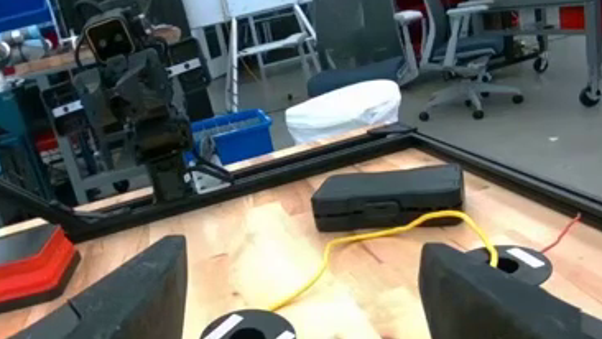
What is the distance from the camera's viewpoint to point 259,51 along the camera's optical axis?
479.0 cm

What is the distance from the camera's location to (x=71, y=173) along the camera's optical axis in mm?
2482

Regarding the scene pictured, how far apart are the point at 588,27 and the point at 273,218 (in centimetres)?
319.2

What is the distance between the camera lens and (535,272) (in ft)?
1.276

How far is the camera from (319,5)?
310.2 cm

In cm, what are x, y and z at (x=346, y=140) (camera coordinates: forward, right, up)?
(85.1, 6.9, 4.5)

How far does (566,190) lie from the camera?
536mm

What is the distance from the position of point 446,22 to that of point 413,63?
2.281ft

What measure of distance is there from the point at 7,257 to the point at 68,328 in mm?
604

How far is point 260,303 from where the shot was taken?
1.582ft

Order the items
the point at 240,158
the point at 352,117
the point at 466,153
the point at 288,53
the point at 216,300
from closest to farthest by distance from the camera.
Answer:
1. the point at 216,300
2. the point at 466,153
3. the point at 352,117
4. the point at 240,158
5. the point at 288,53

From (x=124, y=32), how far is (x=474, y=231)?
424 millimetres

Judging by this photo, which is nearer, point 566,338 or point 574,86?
point 566,338

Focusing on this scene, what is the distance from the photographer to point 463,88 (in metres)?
3.733

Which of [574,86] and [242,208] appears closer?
[242,208]

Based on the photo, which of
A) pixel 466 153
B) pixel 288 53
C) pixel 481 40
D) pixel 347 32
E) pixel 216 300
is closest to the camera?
pixel 216 300

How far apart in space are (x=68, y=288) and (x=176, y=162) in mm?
231

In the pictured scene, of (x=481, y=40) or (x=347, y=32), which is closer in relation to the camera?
(x=347, y=32)

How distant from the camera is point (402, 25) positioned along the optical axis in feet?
10.270

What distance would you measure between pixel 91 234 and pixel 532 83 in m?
3.931

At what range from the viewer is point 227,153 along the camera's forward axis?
2125 millimetres

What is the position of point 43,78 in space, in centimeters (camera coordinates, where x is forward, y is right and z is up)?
(235.7, -118.5, 41.9)

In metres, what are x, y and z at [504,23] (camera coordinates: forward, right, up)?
(4.143, 1.519, 1.097)
